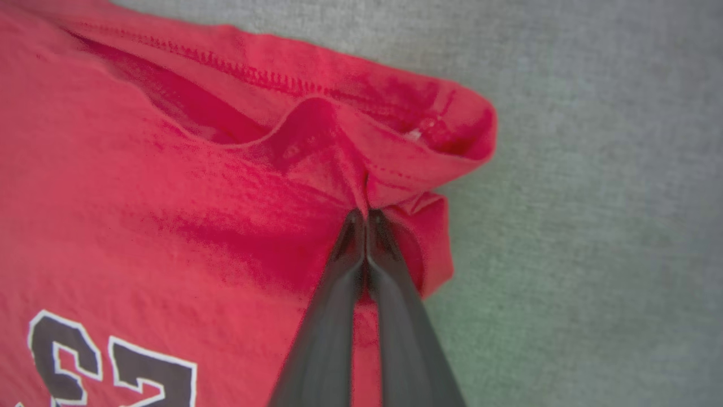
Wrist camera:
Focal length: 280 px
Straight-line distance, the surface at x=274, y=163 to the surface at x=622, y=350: 14 cm.
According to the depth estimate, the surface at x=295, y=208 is 10 cm from the camera.
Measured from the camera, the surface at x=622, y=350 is 10 cm away.
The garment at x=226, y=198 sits 10 cm from the camera.
